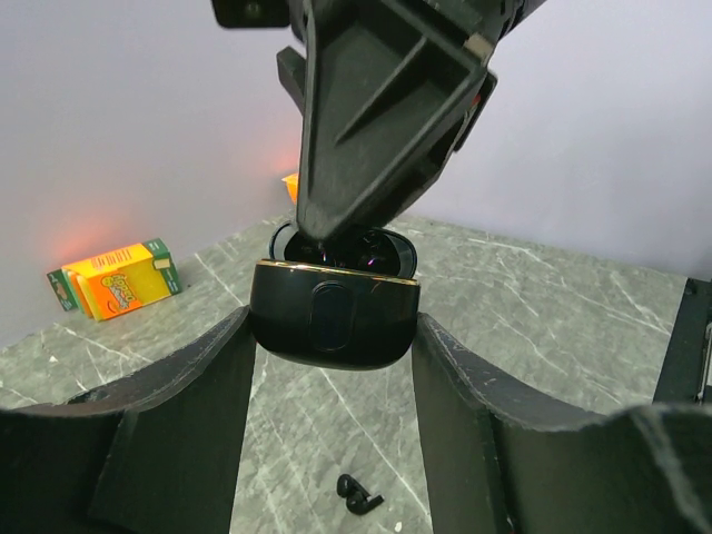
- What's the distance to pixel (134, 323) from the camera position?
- Approximately 61.4 cm.
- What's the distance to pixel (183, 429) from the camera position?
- Approximately 8.3 cm.
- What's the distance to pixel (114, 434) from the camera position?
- Approximately 5.9 cm.
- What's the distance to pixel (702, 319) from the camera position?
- Approximately 52.1 cm.
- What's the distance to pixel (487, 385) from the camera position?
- Approximately 8.7 cm.
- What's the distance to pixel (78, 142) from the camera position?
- Approximately 59.9 cm.
